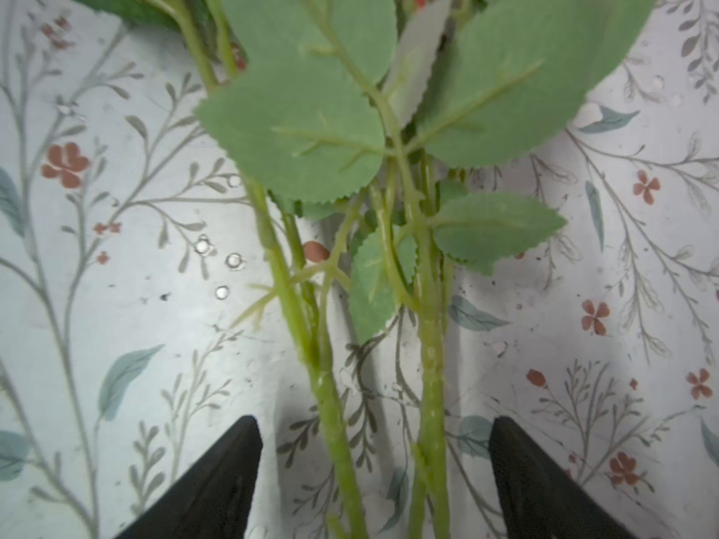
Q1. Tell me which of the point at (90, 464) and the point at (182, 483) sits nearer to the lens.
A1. The point at (182, 483).

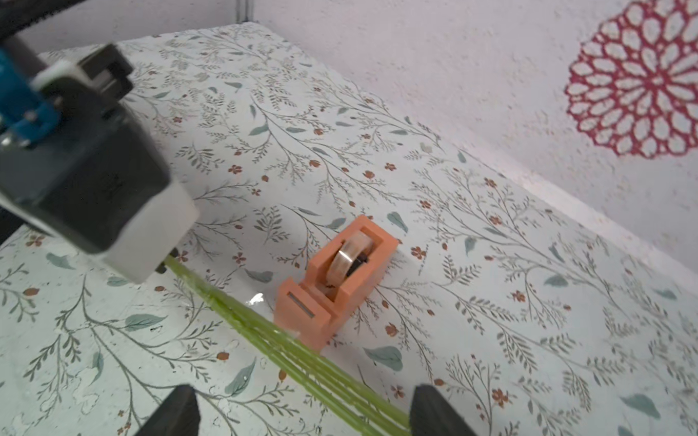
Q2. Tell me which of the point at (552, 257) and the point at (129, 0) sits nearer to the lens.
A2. The point at (552, 257).

